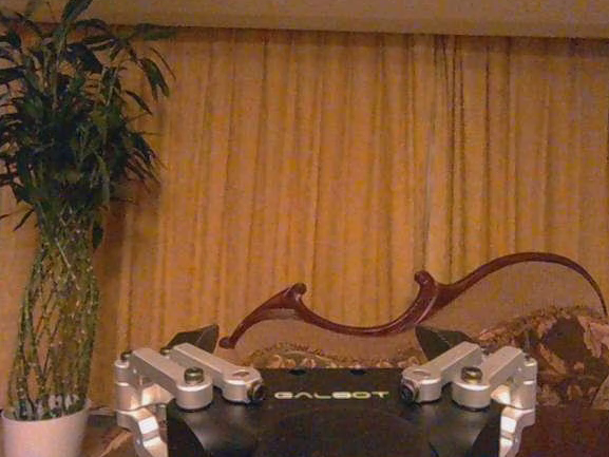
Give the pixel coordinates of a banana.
There isn't a banana in this view.
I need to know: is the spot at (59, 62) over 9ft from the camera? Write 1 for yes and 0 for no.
0
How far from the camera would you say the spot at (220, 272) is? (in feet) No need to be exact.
8ft
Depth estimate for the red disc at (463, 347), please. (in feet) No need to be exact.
I don't see a red disc.
